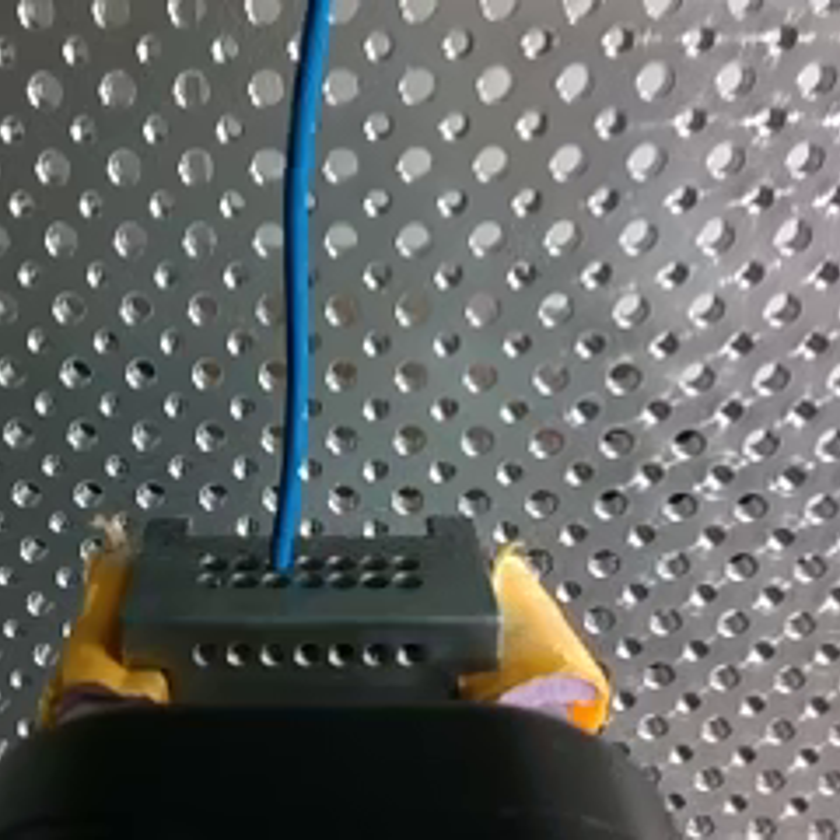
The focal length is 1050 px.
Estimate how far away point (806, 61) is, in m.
0.27
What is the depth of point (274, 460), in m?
0.32
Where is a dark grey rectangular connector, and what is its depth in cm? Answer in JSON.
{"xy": [362, 628], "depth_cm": 11.6}
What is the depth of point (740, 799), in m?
0.36
